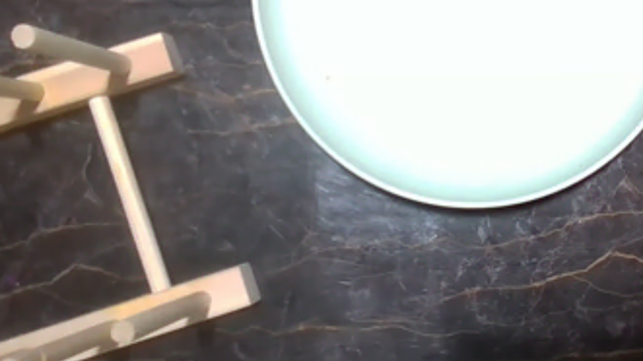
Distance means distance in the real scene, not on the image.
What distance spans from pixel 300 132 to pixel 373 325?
0.327 ft

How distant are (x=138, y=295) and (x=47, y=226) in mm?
55

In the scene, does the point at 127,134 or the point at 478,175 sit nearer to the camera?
the point at 478,175

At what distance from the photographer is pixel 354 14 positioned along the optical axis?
0.42 m

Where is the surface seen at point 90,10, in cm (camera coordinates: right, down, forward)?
(-10.9, -8.1, 44.5)

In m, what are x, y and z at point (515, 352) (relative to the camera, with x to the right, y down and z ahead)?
(0.093, 0.083, 0.415)

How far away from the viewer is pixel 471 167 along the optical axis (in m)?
0.41

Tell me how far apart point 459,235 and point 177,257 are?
0.14 meters

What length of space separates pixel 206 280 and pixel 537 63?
187mm

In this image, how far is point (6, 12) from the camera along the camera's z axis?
0.45 m

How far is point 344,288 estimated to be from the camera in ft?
1.40

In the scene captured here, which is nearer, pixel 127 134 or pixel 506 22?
pixel 506 22

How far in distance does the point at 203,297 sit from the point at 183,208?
1.88 inches

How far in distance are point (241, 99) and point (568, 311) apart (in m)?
0.19

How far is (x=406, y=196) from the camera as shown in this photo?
0.42 metres

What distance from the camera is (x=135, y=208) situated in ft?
1.43

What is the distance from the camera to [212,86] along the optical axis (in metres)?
0.44

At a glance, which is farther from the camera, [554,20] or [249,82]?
[249,82]

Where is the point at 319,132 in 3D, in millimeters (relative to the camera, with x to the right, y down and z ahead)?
(-1, -22, 406)

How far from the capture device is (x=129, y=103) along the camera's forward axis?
44.3 centimetres

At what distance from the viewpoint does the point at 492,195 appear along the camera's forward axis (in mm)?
403
